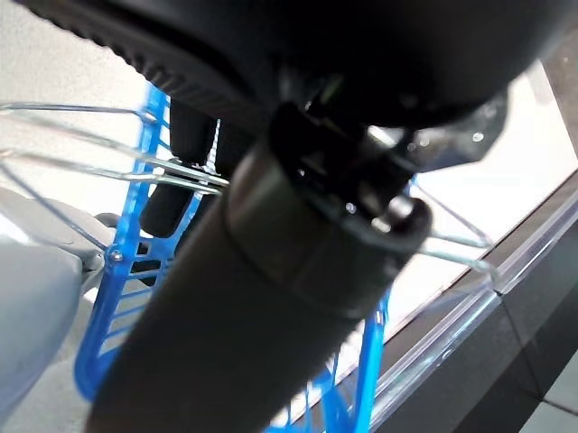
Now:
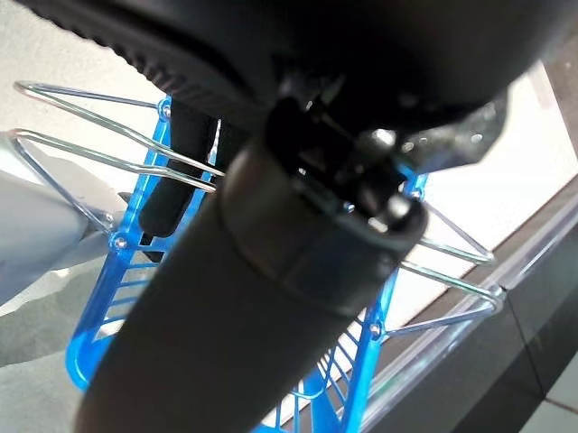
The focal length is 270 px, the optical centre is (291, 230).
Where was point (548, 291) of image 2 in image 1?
[545, 294]
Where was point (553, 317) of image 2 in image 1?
[550, 320]
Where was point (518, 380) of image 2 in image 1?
[515, 384]
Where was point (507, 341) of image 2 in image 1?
[502, 346]
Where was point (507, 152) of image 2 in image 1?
[503, 150]
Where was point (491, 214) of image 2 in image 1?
[488, 215]
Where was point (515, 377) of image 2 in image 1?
[511, 381]
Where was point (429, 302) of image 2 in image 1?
[424, 307]
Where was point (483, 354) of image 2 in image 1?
[478, 359]
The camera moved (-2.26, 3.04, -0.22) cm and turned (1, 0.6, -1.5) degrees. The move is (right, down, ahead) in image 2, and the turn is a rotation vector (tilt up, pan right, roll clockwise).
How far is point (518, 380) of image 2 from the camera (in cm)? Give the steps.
In image 1: (515, 384)
Lens distortion: small
With the camera's turn undone = (515, 384) rotated by (-1, -0.6, 1.5) degrees = (508, 395)
Parallax in y = 395 − 380 = 15 px
Pixels from centre = 395 − 230 = 165 px
Depth = (focal length × move down − pixels from centre × move ahead) / parallax = (270 × 3.04 − 165 × (-0.22)) / 15 = (820.8 − (-36.3)) / 15 = 857.1 / 15 = 57.1 cm
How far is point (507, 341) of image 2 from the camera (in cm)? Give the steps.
In image 1: (502, 346)
Lens distortion: small
With the camera's turn undone = (502, 346) rotated by (-1, -0.6, 1.5) degrees = (496, 356)
Parallax in y = 356 − 341 = 15 px
Pixels from centre = 356 − 230 = 126 px
Depth = (focal length × move down − pixels from centre × move ahead) / parallax = (270 × 3.04 − 126 × (-0.22)) / 15 = (820.8 − (-27.72)) / 15 = 848.52 / 15 = 56.6 cm
